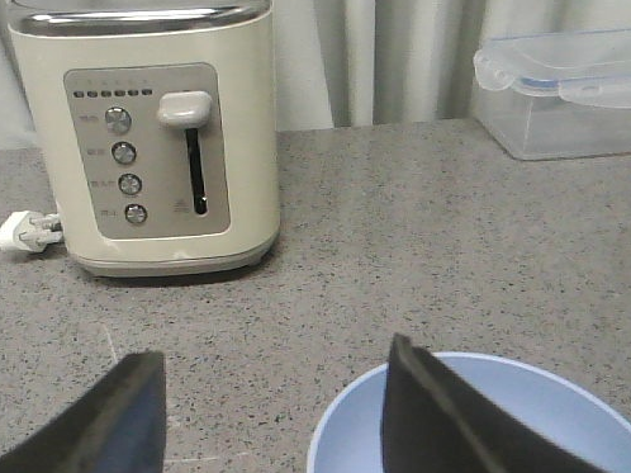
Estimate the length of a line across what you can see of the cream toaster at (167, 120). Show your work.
Actual size ≈ 13.9 cm
Edge pixels: (36, 125), (274, 116)
Size in the image = √((274 - 36)² + (125 - 116)²) = 238 px
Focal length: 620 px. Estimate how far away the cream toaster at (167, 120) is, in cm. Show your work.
Depth = focal length × actual size / size in the image = 620 × 13.9 / 238 = 36.2 cm
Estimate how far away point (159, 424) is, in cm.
11.0
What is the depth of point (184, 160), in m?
0.366
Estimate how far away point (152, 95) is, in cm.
34.3
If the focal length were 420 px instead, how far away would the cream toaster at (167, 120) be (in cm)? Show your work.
Depth = focal length × actual size / size in the image = 420 × 13.9 / 238 = 24.5 cm
